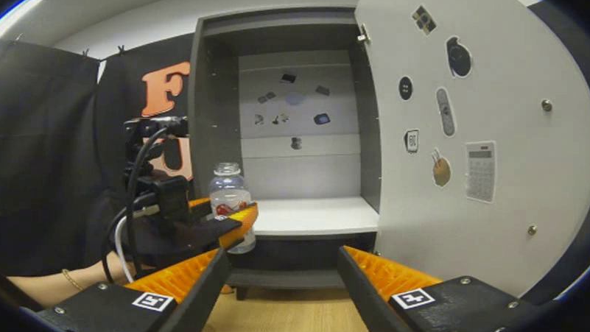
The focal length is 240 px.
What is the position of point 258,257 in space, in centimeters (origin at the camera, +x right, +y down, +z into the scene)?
(-11.9, 34.8, 72.3)

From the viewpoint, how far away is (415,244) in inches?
11.41

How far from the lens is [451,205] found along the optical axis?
19.9cm

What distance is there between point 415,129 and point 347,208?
1.315 ft

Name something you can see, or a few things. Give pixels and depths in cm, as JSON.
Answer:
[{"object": "door", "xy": [470, 119], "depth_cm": 15.9}, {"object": "cabinet", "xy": [294, 135], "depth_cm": 78.8}]

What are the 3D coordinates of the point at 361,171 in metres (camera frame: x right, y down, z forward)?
(0.230, 0.024, 0.786)

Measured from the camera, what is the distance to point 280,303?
53.2 centimetres

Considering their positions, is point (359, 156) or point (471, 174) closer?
point (471, 174)

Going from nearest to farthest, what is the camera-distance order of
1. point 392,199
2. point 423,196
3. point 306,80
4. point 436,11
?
1. point 436,11
2. point 423,196
3. point 392,199
4. point 306,80

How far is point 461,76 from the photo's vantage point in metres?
0.16

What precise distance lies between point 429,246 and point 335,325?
0.36 meters

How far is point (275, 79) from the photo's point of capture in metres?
0.77

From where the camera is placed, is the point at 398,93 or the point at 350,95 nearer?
the point at 398,93

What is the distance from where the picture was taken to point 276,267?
0.65 metres

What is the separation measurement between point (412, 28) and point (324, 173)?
24.63 inches

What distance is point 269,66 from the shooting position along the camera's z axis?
2.484ft

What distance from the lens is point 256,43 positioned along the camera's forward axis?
2.061 feet

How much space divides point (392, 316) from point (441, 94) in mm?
233
